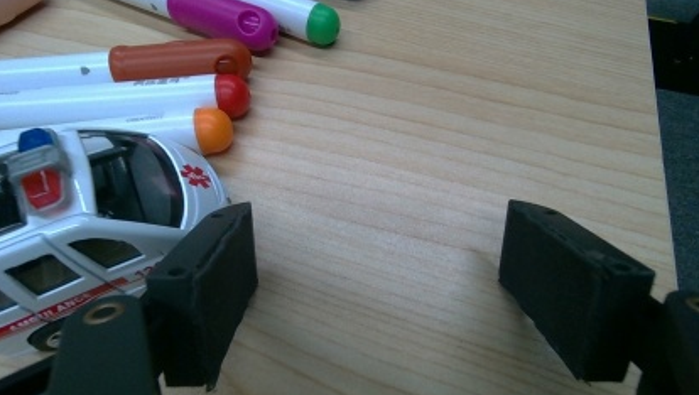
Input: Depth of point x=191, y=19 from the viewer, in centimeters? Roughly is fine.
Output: approximately 15 cm
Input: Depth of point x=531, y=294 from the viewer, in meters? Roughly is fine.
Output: approximately 0.08 m
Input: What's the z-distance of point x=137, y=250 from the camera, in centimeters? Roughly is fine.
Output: approximately 9 cm
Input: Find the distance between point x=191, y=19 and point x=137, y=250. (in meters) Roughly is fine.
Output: approximately 0.10 m
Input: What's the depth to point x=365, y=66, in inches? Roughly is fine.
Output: approximately 6 in
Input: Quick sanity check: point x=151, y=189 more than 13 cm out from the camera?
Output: no
